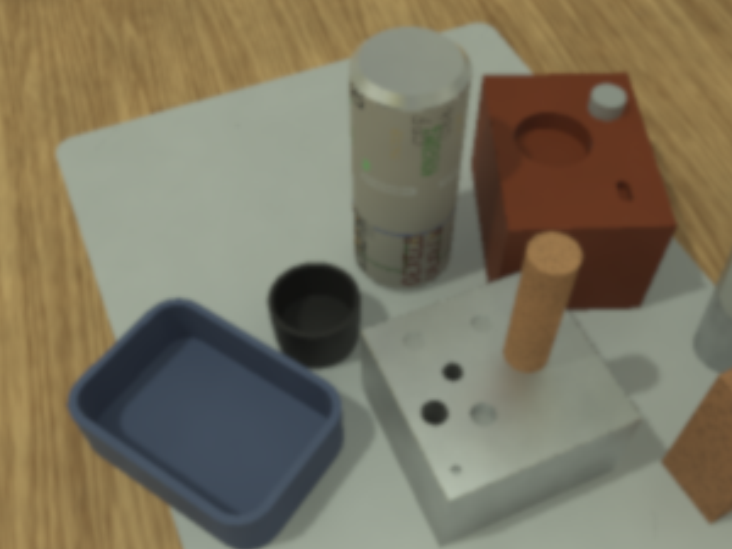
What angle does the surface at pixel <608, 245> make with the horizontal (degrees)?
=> 90 degrees
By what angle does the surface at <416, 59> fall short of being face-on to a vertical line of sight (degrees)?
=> 0 degrees
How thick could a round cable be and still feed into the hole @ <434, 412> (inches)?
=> 0.5 inches
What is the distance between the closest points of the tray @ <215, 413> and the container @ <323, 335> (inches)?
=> 0.4 inches
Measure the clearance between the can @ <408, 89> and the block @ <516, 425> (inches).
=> 1.6 inches
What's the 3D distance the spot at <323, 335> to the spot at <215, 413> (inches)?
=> 2.6 inches
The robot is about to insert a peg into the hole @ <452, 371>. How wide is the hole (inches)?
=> 0.4 inches
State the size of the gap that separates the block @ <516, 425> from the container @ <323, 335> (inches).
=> 0.7 inches
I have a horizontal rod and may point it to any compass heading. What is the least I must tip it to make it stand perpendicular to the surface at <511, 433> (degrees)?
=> 90 degrees
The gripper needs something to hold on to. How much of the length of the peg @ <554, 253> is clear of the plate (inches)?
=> 2.7 inches
